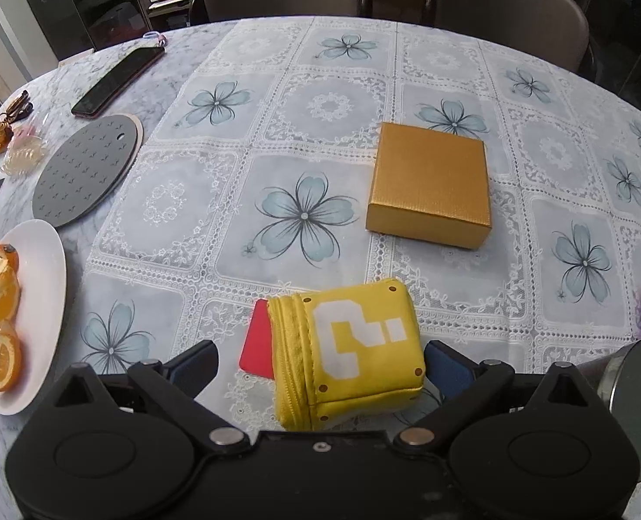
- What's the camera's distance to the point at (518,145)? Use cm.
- Estimated at 27.5 centimeters.
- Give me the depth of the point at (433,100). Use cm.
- Close to 30.2 centimeters.
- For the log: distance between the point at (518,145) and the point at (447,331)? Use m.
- Estimated: 0.215 meters.
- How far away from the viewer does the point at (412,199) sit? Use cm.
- Around 20.6 centimeters.
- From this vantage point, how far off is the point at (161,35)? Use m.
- Approximately 0.405 meters.
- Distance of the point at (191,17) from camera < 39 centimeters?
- No
